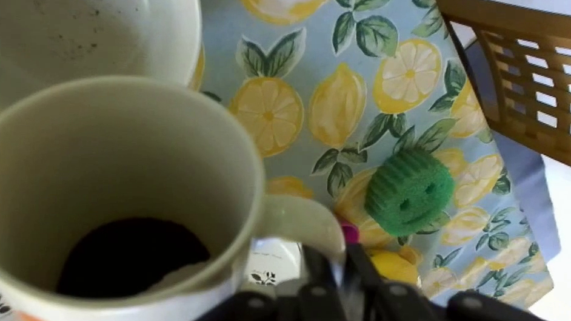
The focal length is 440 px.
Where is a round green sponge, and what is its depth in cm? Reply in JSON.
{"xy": [411, 187], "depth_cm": 45.8}
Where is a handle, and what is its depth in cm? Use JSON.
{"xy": [297, 220], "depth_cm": 16.3}
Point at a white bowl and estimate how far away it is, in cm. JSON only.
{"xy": [6, 47], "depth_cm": 27.6}
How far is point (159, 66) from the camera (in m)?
0.301
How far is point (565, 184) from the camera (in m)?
1.923
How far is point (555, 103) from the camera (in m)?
0.770
